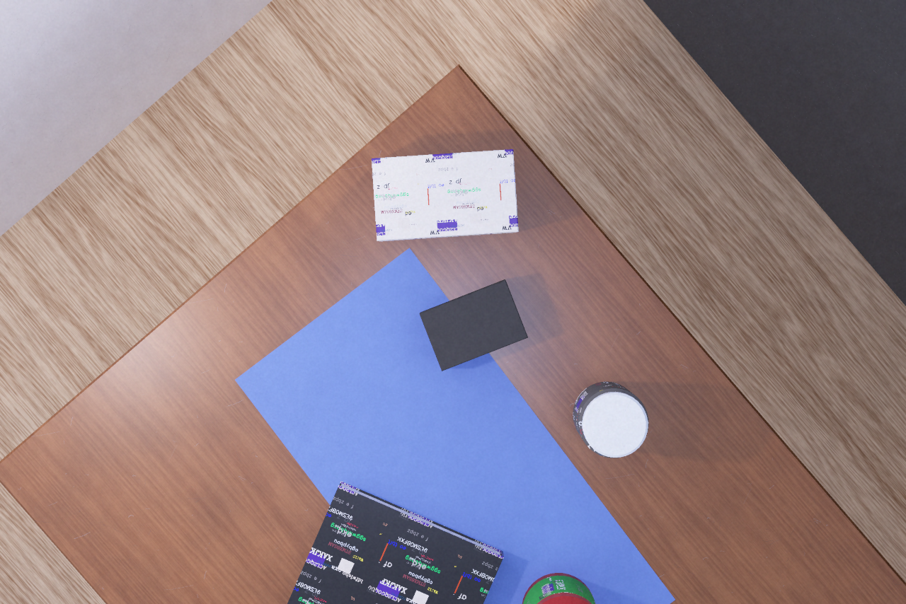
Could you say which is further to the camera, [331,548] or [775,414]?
[775,414]

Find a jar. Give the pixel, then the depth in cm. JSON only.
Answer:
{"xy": [610, 419], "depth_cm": 159.5}

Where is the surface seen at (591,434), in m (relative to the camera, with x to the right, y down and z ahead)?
(0.118, 0.114, 1.596)

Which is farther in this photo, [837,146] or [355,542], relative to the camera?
[837,146]

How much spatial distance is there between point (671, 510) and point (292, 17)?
1.07 meters

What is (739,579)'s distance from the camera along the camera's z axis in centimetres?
171.0

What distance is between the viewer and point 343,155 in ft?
8.27

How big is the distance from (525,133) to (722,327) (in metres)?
0.37

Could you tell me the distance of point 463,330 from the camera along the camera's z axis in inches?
65.44

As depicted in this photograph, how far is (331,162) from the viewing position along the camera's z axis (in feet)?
8.27

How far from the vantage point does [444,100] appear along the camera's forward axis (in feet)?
5.58

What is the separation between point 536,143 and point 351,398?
2.924 ft

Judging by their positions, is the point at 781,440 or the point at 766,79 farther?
the point at 766,79

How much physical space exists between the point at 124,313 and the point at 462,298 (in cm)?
97.7

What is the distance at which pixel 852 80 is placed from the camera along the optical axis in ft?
6.12

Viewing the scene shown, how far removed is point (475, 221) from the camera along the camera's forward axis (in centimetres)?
162.9

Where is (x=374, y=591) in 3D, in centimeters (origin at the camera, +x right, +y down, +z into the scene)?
(-7.0, 26.1, 167.9)

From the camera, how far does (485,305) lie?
1.66 m
